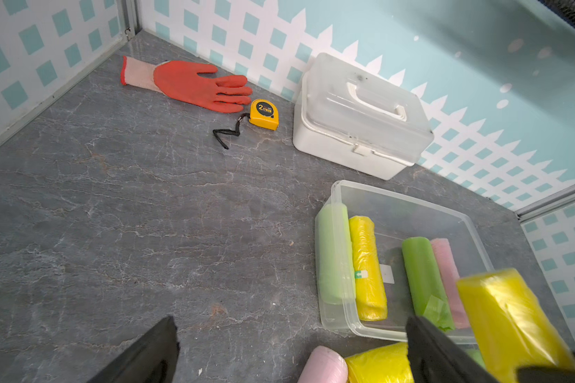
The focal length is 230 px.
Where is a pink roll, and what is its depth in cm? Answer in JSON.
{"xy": [321, 382], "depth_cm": 25.5}
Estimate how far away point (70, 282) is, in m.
0.247
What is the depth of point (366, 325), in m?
0.357
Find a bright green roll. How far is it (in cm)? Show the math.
Position in the image: (428, 296)
Edges: (410, 289), (441, 281)
Apparent span = √((441 − 410)² + (289 − 281)²) = 32 px
Physical span ≈ 5.1 cm
Depth = focal length × physical span ÷ apparent span = 230 × 5.1 ÷ 32 = 36.7 cm
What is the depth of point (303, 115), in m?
0.428
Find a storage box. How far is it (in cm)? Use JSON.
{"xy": [404, 216], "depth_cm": 42.7}
